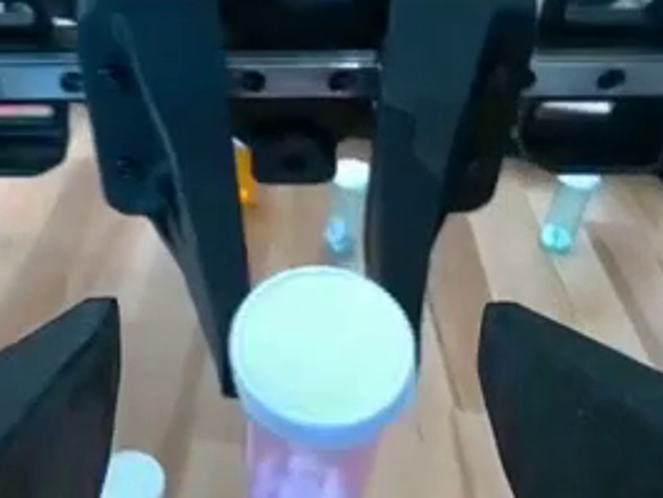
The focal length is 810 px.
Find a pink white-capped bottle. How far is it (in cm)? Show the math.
Position in the image: (323, 334)
Edge pixels: (248, 418), (411, 393)
Apparent size = √((411 − 248)² + (418 − 393)²) = 165 px
Real size ≈ 2.2 cm
Depth = focal length × real size / apparent size = 810 × 2.2 / 165 = 10.8 cm
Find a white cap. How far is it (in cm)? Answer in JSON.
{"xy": [133, 476], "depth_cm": 30.8}
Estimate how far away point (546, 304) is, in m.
0.527
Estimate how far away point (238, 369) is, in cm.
10.9
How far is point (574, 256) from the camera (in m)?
0.580
